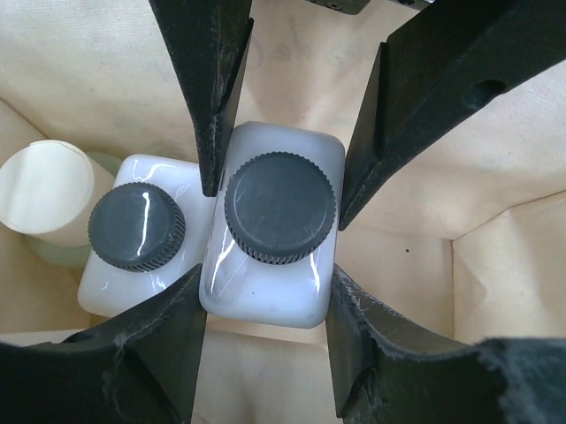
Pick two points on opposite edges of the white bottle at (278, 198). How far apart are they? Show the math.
Real span ≈ 6.9 cm
Edge pixels: (260, 321), (289, 128)
Apparent span = sqrt((289 - 260)^2 + (321 - 128)^2) = 195 px
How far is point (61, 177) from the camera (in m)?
0.159
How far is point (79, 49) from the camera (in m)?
0.134
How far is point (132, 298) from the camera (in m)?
0.139
